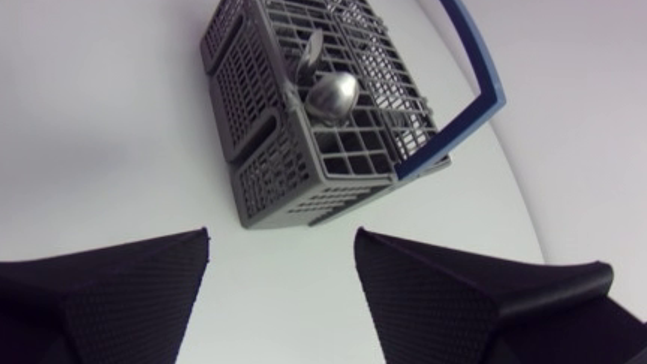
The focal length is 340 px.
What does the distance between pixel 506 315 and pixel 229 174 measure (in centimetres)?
26.8

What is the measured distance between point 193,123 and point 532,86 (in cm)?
69.0

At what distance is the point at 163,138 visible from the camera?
0.267 meters

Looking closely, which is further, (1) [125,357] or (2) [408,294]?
(2) [408,294]

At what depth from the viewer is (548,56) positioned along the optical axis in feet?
1.910

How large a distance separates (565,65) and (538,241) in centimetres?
38.3

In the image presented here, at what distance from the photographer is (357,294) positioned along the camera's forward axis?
1.054 feet

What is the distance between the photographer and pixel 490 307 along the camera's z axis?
0.049m

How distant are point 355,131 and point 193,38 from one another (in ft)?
0.750

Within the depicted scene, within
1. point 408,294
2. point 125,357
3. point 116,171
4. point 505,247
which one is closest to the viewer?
point 125,357

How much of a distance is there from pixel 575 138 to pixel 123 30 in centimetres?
80.0

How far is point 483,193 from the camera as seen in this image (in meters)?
0.555

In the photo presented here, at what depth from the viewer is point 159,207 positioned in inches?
9.60

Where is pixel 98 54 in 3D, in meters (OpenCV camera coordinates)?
(-0.210, -0.117, 0.253)

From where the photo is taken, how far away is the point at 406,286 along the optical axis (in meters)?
0.078

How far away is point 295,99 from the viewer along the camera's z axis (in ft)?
0.652

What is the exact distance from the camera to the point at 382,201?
39.3cm

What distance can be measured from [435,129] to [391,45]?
94 millimetres

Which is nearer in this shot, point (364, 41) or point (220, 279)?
point (220, 279)

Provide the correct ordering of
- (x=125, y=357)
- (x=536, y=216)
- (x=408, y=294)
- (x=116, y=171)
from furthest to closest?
(x=536, y=216) → (x=116, y=171) → (x=408, y=294) → (x=125, y=357)

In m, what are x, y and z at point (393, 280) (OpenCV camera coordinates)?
(0.018, 0.026, 0.084)

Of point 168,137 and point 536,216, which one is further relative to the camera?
point 536,216

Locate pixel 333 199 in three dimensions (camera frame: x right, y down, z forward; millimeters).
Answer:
(7, 13, 244)
